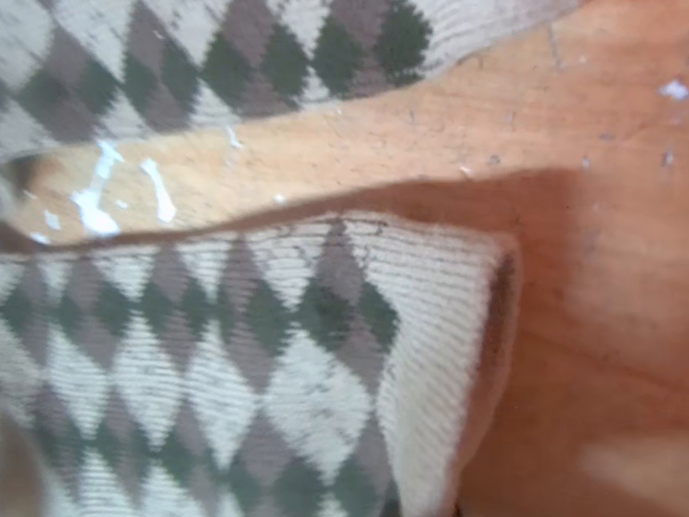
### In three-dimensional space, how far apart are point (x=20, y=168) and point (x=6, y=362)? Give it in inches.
2.3 inches

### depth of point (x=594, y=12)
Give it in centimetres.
8.1 centimetres

